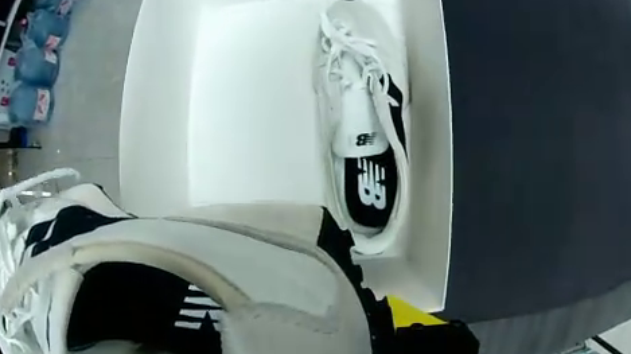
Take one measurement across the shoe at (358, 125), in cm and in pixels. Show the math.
True span ≈ 8.4 cm
Edges: (321, 130), (404, 121)
Span in the image = sqrt((404 - 321)^2 + (130 - 121)^2) = 83 px
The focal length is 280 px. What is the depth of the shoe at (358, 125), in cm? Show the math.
Depth = focal length * true span / span in the image = 280 * 8.4 / 83 = 28.3 cm
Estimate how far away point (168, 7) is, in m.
0.237
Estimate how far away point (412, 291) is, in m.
0.264
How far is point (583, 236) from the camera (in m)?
0.378
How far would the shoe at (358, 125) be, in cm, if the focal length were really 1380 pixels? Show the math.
Depth = focal length * true span / span in the image = 1380 * 8.4 / 83 = 139.7 cm
